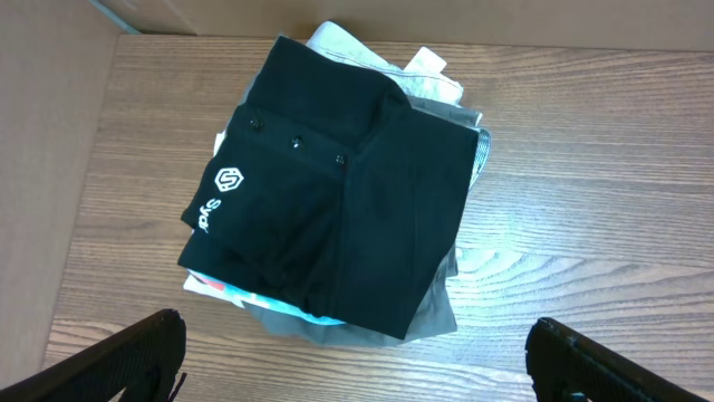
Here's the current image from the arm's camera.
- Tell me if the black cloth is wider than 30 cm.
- No.
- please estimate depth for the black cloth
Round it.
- Roughly 29 cm.
